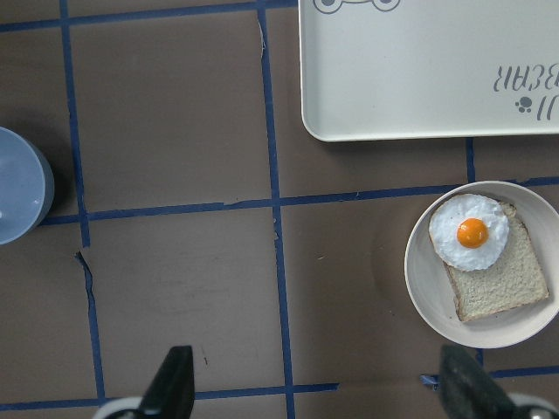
### What's the hand-relative offset to the egg in centimeters? Roughly is fine.
20cm to the right, 1cm up and 31cm forward in the gripper frame.

### The gripper must shift which way to line up with the bread, left or right?
The answer is right.

### How far the fingers are from the plate at column 507, row 327 in centimeters? Roughly is fine.
It's 43cm.

